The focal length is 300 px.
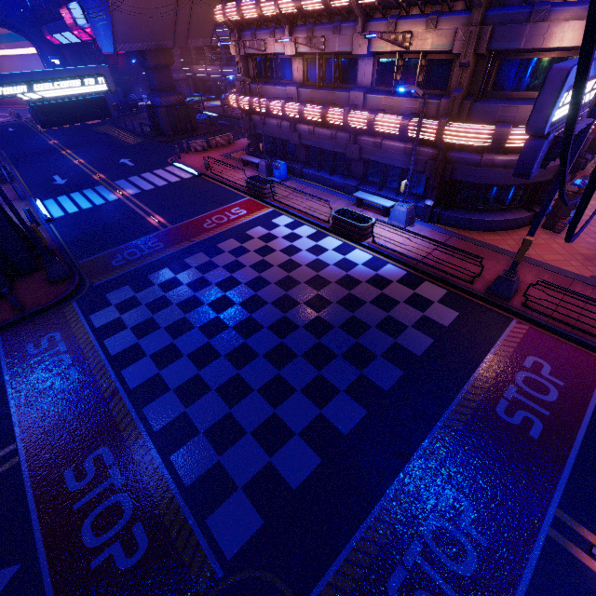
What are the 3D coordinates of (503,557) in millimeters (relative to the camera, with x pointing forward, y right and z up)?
(5895, 4062, -5130)

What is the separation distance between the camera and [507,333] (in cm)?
1014

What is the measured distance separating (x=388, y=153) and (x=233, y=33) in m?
14.2

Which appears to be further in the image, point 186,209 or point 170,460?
point 186,209

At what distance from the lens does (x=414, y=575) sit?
575 centimetres

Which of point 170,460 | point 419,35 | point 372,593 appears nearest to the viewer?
point 372,593

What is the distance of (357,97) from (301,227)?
719cm

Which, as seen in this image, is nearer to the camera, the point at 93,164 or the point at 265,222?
the point at 265,222

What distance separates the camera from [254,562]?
6.01m

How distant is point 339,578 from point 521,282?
1176cm

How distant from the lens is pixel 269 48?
59.7 ft

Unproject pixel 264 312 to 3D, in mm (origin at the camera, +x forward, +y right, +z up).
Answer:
(11477, -1309, -556)

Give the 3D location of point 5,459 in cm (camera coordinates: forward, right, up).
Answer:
(775, -762, -420)

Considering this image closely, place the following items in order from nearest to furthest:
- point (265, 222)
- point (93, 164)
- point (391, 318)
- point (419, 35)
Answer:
1. point (391, 318)
2. point (419, 35)
3. point (265, 222)
4. point (93, 164)

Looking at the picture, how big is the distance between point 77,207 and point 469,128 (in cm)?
2311

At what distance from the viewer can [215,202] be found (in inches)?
768

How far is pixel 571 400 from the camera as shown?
825 cm

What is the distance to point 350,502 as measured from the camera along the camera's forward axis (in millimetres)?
6703

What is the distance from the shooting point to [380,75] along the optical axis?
14891mm

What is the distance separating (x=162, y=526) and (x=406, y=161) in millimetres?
17115

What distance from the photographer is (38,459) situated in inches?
304

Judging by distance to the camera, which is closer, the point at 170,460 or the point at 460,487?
the point at 460,487

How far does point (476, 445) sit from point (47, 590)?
9.75m
